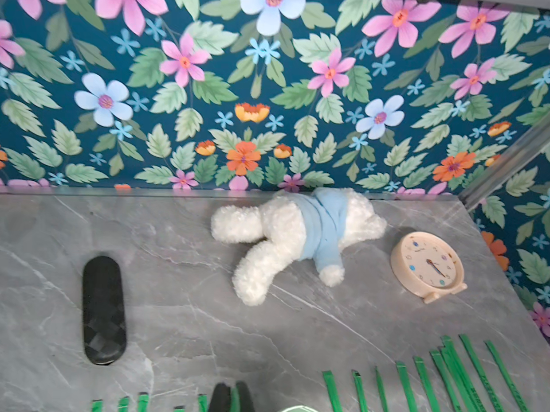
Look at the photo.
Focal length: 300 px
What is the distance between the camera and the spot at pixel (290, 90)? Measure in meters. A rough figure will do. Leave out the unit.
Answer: 0.53
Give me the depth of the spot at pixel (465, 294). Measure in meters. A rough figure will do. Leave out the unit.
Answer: 0.64
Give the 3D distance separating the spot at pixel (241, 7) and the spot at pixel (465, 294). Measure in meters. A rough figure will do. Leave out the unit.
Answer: 0.63
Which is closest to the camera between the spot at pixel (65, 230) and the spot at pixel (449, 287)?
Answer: spot at pixel (65, 230)
